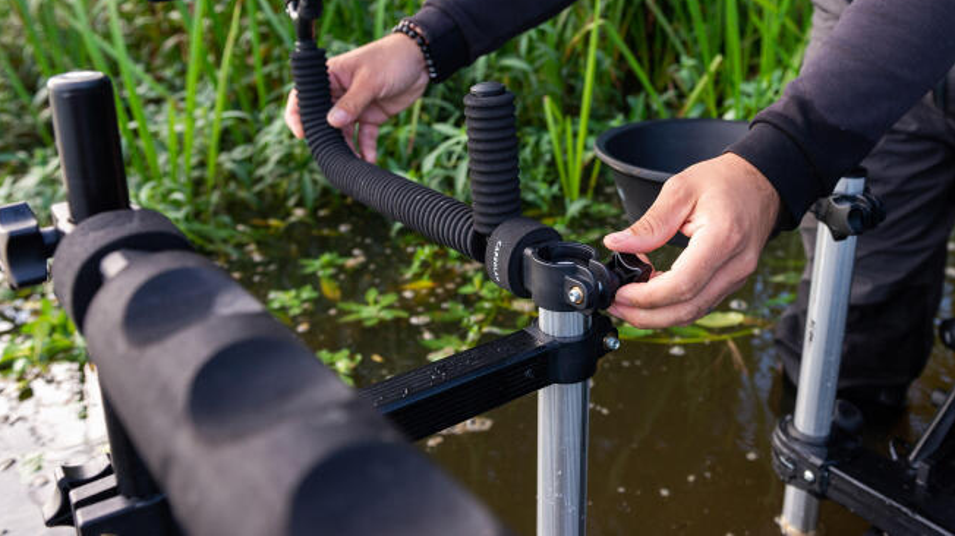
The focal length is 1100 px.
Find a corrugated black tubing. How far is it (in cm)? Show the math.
Location: (369, 176)
Edge pixels: (290, 56), (475, 258)
Size in the image = sqrt((475 - 290)^2 + (258 - 56)^2) = 274 px
Real size ≈ 18.7 cm
Distance from the camera = focal length * real size / size in the image = 1100 * 18.7 / 274 = 75.1 cm
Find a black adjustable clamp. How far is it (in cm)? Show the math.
Location: (557, 268)
Edge pixels: (485, 251), (646, 280)
Size in the image = sqrt((646 - 485)^2 + (280 - 251)^2) = 164 px
Real size ≈ 9.6 cm
Distance from the camera = focal length * real size / size in the image = 1100 * 9.6 / 164 = 64.4 cm
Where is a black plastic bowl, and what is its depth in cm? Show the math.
Location: (659, 154)
Edge pixels: (612, 173), (746, 122)
Size in the image = sqrt((746 - 612)^2 + (173 - 122)^2) = 143 px
Real size ≈ 13.1 cm
Distance from the camera = focal length * real size / size in the image = 1100 * 13.1 / 143 = 100.8 cm
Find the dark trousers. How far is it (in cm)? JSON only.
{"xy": [908, 242], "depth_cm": 123.6}
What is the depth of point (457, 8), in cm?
103.7
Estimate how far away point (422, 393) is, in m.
0.66
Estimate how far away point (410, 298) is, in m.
1.59
